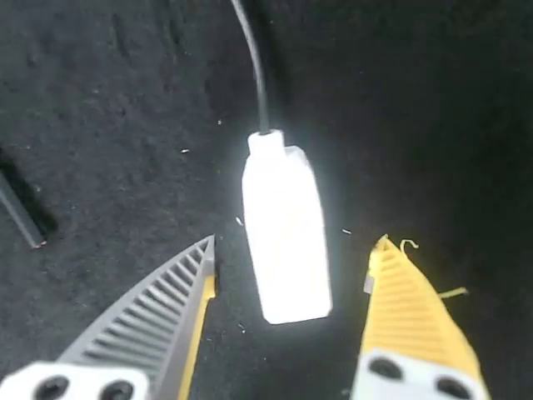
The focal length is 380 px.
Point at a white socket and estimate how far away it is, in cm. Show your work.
Position in the image: (285, 242)
Edges: (268, 133), (301, 321)
Span in the image = sqrt((301 - 268)**2 + (321 - 133)**2) = 191 px
True span ~ 6.3 cm
Depth = focal length * true span / span in the image = 380 * 6.3 / 191 = 12.5 cm
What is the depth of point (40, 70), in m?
0.12
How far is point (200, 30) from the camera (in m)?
0.12
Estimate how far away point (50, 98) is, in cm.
12.4
